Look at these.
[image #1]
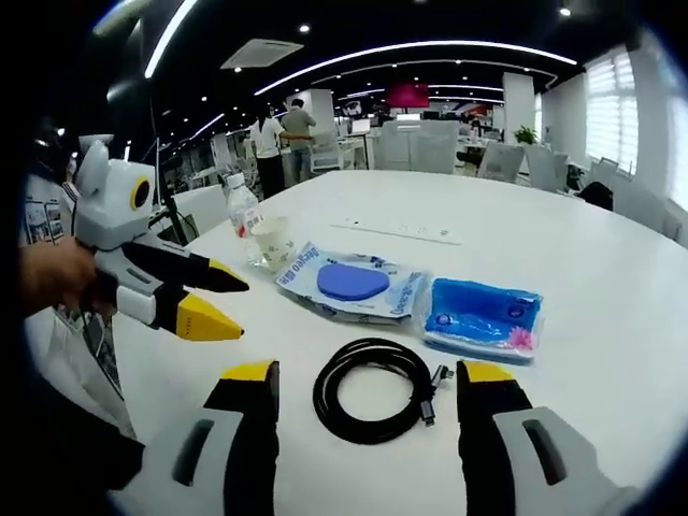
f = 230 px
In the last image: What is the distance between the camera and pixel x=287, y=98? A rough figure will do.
4.46 m
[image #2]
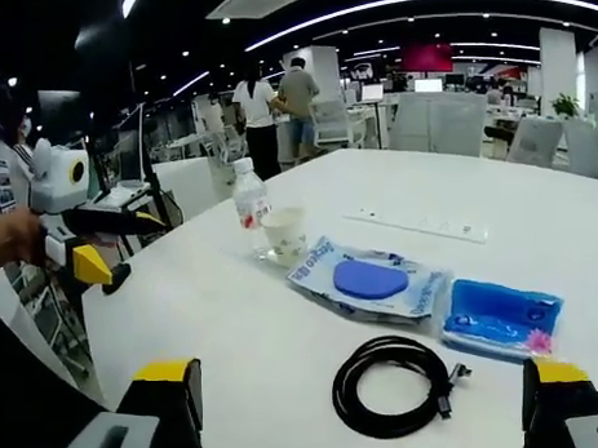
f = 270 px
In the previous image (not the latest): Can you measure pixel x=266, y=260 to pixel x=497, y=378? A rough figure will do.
0.40 m
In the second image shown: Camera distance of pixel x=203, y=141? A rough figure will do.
5.14 m
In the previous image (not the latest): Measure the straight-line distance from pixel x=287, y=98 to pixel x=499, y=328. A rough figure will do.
6.33 m
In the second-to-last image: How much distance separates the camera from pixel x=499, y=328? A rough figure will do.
0.21 m
